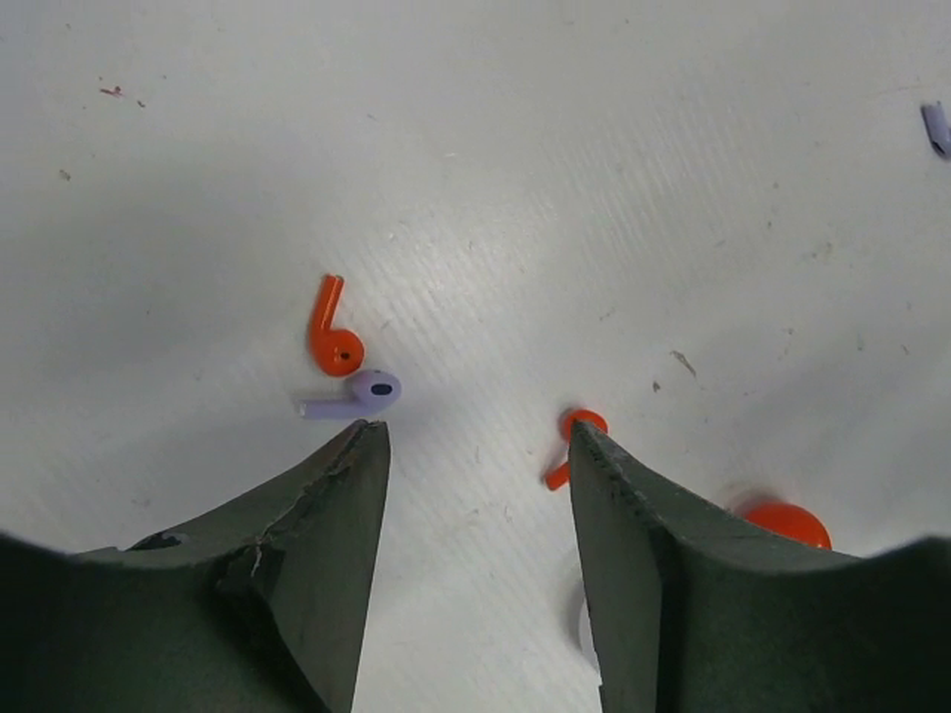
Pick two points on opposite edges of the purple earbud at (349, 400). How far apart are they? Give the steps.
Actual span ≈ 3.1 cm
Edges: (313, 419), (395, 378)
Span in the image = √((395 - 313)² + (419 - 378)²) = 92 px
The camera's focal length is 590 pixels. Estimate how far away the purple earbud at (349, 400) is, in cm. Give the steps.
Distance from the camera = focal length · actual span / span in the image = 590 · 3.1 / 92 = 19.9 cm
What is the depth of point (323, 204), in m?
0.187
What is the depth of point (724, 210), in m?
0.237
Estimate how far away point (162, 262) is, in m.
0.174
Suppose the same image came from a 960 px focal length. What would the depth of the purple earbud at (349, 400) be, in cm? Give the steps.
Distance from the camera = focal length · actual span / span in the image = 960 · 3.1 / 92 = 32.3 cm
